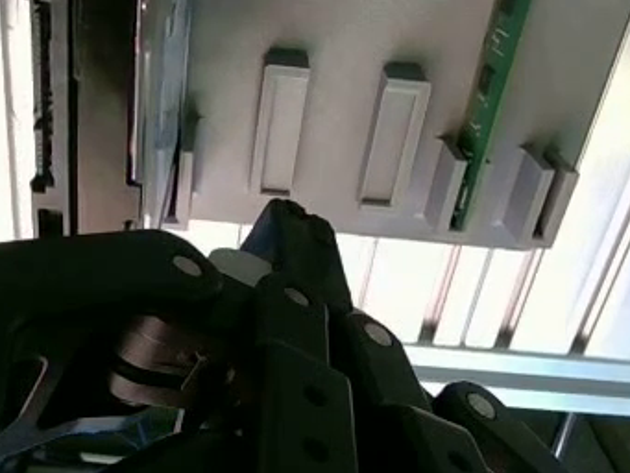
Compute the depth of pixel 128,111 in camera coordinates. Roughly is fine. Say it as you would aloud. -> fifteen centimetres
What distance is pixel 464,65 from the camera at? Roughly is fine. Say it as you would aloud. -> thirty centimetres
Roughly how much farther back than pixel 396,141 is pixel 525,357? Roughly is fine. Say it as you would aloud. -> eight centimetres
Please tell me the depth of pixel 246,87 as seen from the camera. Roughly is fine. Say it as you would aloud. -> thirty centimetres
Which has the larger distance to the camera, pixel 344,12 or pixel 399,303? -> pixel 399,303
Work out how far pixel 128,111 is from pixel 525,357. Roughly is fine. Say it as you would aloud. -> twenty-nine centimetres
